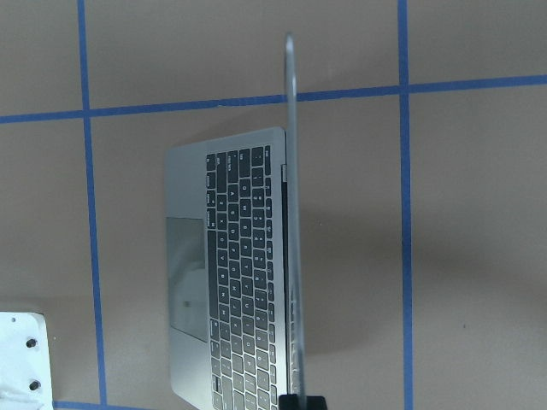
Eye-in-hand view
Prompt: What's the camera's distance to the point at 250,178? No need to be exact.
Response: 39 cm

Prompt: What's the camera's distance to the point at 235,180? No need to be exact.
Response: 41 cm

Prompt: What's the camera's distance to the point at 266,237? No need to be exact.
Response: 37 cm

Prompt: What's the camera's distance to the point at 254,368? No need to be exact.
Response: 39 cm

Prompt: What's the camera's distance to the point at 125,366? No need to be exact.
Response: 53 cm

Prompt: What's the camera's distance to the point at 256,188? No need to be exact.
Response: 38 cm

